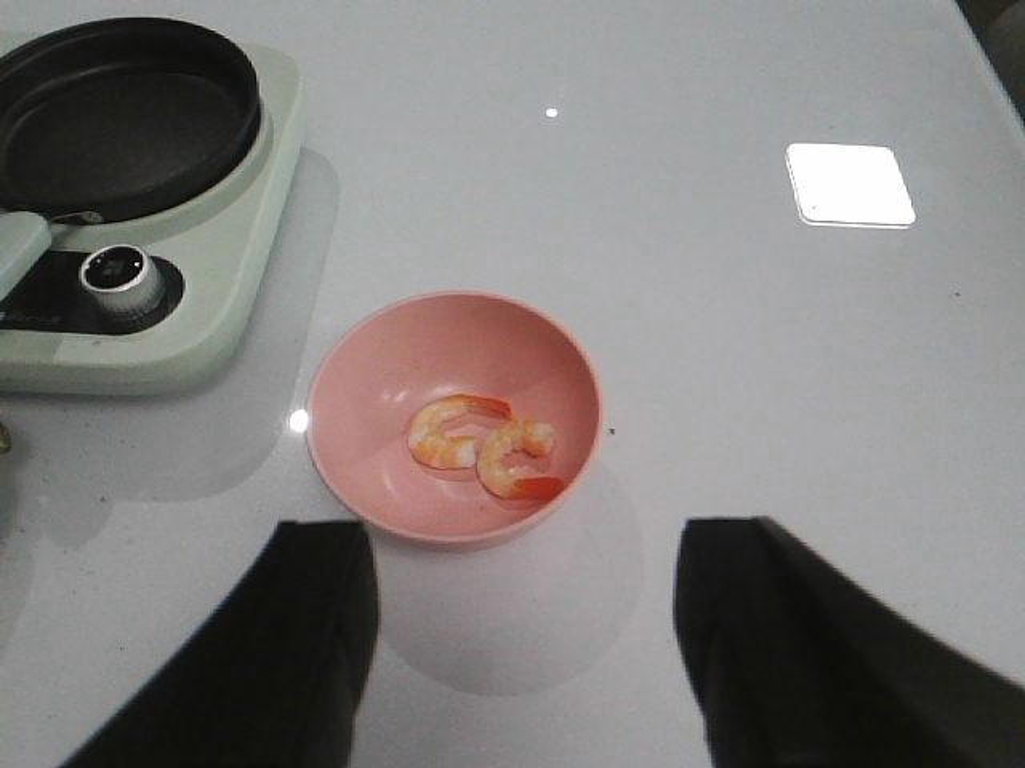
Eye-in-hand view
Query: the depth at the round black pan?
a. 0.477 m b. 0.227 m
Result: a
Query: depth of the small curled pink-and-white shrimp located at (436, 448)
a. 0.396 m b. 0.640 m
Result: a
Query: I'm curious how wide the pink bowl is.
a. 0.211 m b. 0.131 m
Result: b
